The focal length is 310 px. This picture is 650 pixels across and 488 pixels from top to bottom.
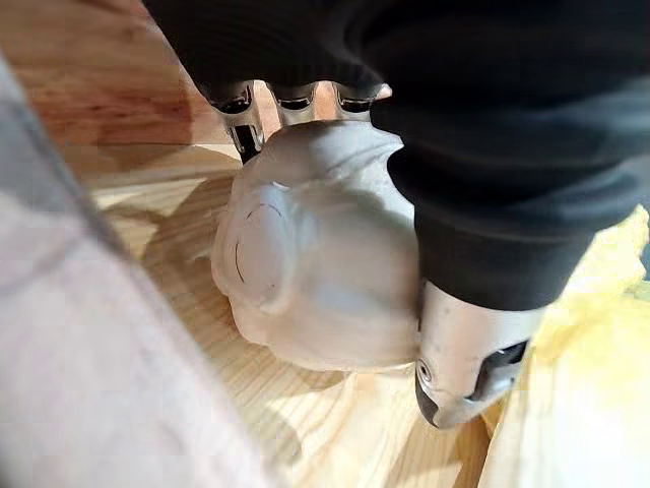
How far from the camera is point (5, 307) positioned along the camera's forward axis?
3.02 inches

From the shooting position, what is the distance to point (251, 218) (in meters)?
0.094

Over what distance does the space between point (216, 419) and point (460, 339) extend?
6.3 cm

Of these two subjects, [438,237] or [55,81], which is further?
[55,81]

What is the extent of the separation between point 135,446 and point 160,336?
2.8 centimetres

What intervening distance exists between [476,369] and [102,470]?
0.090 metres

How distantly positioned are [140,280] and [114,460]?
1.68 inches

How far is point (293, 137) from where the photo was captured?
107 millimetres

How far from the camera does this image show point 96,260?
0.073 meters

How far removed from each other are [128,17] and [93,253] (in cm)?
9.2

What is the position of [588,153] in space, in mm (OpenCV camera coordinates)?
(39, -15, 47)

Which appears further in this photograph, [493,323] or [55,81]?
[55,81]

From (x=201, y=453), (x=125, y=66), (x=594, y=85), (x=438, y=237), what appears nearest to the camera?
(x=594, y=85)

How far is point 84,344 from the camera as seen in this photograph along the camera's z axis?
8.4 cm

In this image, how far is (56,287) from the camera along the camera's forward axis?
0.086 metres

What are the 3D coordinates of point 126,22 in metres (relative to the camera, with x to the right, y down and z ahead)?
(-0.074, -0.082, 0.110)

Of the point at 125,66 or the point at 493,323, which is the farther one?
the point at 125,66

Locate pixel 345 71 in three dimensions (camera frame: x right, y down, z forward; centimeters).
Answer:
(0.4, -5.2, 8.9)

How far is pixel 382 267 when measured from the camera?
8.1 centimetres

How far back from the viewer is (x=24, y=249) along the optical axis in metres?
0.087

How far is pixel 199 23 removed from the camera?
0.073 m

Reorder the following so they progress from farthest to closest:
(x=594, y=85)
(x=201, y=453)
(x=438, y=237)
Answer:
1. (x=201, y=453)
2. (x=438, y=237)
3. (x=594, y=85)

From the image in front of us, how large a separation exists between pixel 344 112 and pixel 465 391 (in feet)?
0.401
